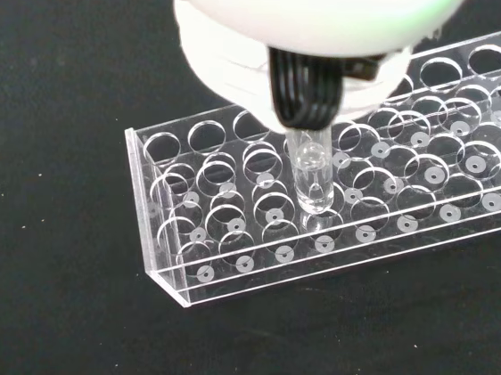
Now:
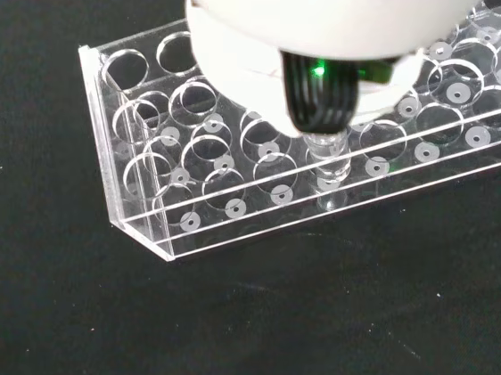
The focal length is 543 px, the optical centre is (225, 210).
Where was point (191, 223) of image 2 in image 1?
[206, 275]
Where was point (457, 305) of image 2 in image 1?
[431, 355]
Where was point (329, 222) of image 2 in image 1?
[324, 279]
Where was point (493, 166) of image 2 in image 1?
[465, 237]
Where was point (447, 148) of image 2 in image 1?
[424, 221]
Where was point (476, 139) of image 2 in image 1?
[449, 214]
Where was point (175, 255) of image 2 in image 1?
[191, 302]
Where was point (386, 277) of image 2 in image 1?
[371, 329]
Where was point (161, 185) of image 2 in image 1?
[183, 243]
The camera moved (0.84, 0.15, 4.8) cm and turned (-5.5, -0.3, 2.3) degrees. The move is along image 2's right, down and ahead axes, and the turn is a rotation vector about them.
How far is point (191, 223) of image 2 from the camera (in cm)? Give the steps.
In image 1: (206, 275)
Lens distortion: small
With the camera's turn undone = (206, 275) rotated by (5.5, 0.3, -2.3) degrees = (211, 223)
Shift in x = 211 − 191 = 20 px
Pixels from centre = 211 − 225 = -14 px
Depth = (focal length × move right − pixels from centre × move ahead) ÷ shift = (543 × 0.84 − (-14) × 4.8) ÷ 20 = (456.12 − (-67.2)) ÷ 20 = 523.32 ÷ 20 = 26.2 cm
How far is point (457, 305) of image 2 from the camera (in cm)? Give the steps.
In image 1: (431, 355)
Lens distortion: small
With the camera's turn undone = (431, 355) rotated by (5.5, 0.3, -2.3) degrees = (435, 292)
Shift in x = 435 − 457 = -22 px
Pixels from centre = 435 − 225 = 210 px
Depth = (focal length × move right − pixels from centre × move ahead) ÷ shift = (543 × 0.84 − 210 × 4.8) ÷ (-22) = (456.12 − 1008) ÷ (-22) = -551.88 ÷ (-22) = 25.1 cm
